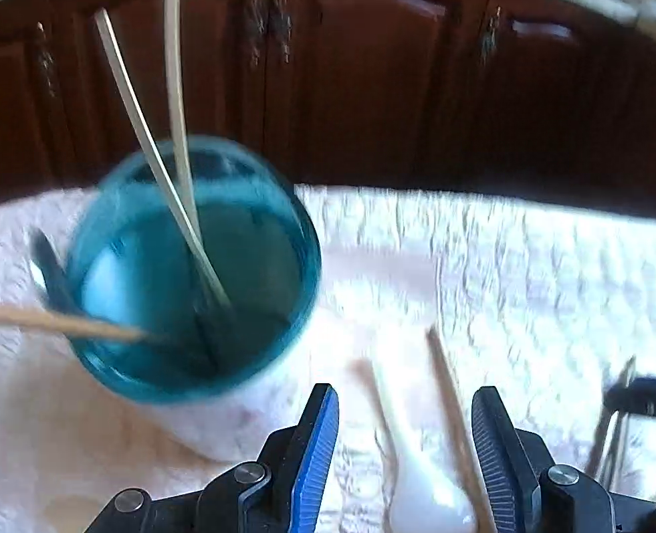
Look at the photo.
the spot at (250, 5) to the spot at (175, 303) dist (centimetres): 59.4
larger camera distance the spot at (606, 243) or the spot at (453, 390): spot at (606, 243)
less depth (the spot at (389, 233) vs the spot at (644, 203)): spot at (389, 233)
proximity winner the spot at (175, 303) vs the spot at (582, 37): spot at (175, 303)
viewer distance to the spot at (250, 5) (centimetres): 58.8
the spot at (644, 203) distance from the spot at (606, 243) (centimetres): 60.7
